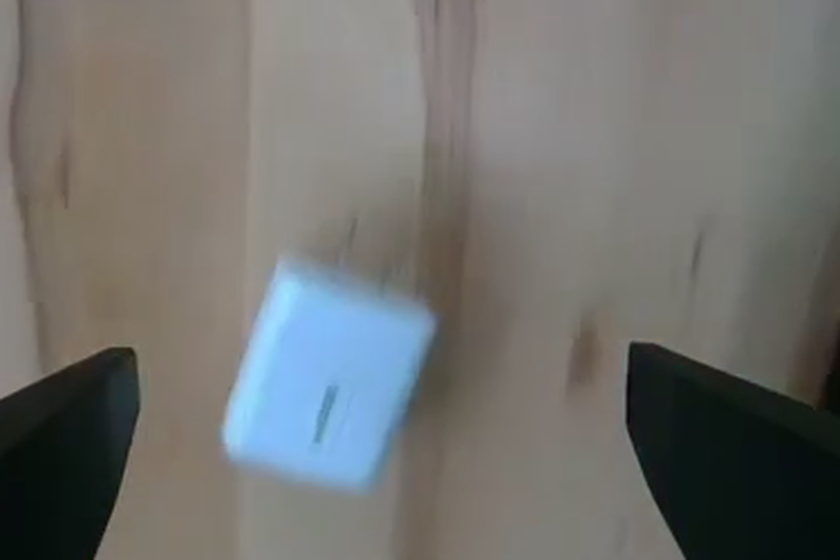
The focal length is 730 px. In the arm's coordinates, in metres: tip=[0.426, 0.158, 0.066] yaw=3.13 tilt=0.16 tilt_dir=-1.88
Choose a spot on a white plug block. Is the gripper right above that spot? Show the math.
White plug block: pixel (343, 332)
Spot straight below the gripper: (354, 289)
Offset right in the picture ≈ -0.002 m
Offset up in the picture ≈ -0.010 m
Picture right, in the arm's axes = (cos(yaw), sin(yaw)) = (cos(3.13), sin(3.13)) = (-1.000, 0.012)
Picture up, in the arm's axes = (-sin(yaw), cos(yaw)) = (-0.012, -1.000)
Move = offset right · picture right + offset up · picture up = -0.002 · (-1.000, 0.012) + (-0.010) · (-0.012, -1.000) = (0.002, 0.010) m
New position = tip + move = (0.426, 0.158) + (0.002, 0.010) = (0.428, 0.168) m
Length of the move = √(0.002² + 0.010²) = 0.010 m
Lined up (within 0.02 m)? 0.010 < 0.02, so yes
